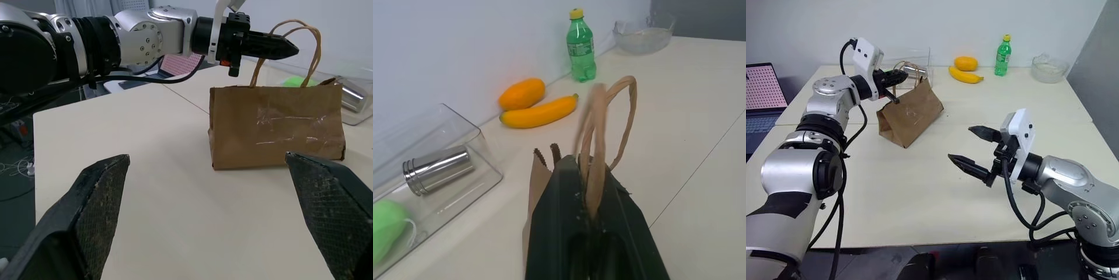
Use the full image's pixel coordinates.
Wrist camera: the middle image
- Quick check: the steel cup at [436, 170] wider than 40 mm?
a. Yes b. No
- a
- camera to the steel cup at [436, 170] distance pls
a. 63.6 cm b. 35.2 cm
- b
